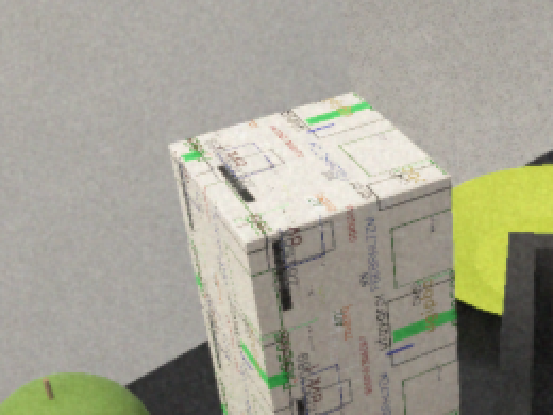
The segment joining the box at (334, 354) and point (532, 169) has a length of 36.7cm.
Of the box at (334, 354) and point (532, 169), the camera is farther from point (532, 169).
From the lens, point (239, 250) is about 35.5cm away.
